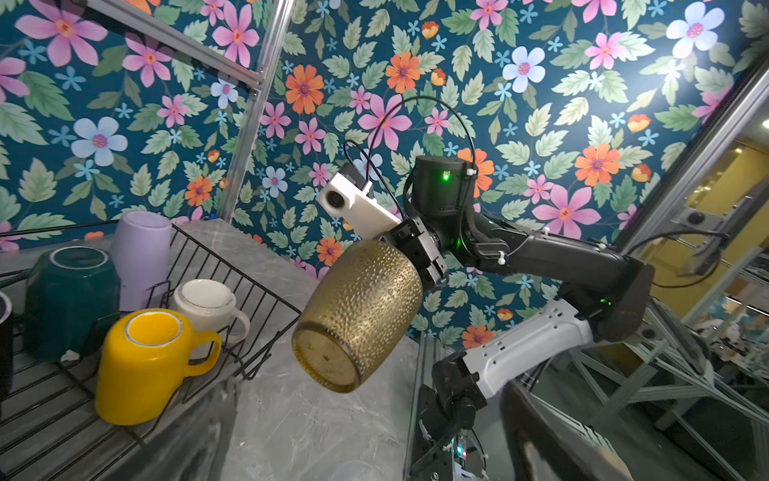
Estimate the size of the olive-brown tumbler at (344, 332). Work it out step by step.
Physical size ≈ 10.3 cm
Opposite edges: (312, 378), (402, 252)
Size in the image = √((402 - 312)² + (378 - 252)²) = 155 px
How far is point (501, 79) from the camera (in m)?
0.633
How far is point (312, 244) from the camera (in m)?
0.855
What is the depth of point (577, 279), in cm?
36.3
